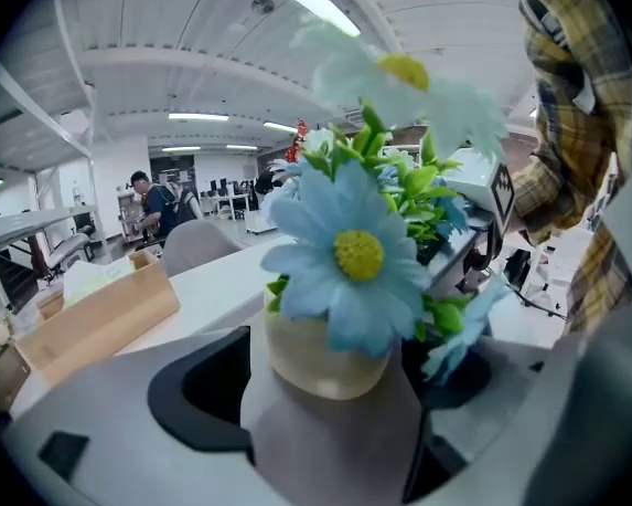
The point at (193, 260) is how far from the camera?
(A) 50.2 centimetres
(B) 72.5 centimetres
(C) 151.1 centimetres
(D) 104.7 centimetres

(B)

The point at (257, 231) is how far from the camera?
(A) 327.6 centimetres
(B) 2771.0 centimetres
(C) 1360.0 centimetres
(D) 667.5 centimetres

(A)

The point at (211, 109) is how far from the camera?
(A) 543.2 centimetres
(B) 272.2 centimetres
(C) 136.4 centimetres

(B)

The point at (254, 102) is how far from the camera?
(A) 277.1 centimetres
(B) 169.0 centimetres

(A)

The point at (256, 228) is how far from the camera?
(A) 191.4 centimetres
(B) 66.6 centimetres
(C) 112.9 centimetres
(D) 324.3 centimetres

(D)

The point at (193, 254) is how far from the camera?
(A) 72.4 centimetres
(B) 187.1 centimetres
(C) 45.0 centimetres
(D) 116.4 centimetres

(A)

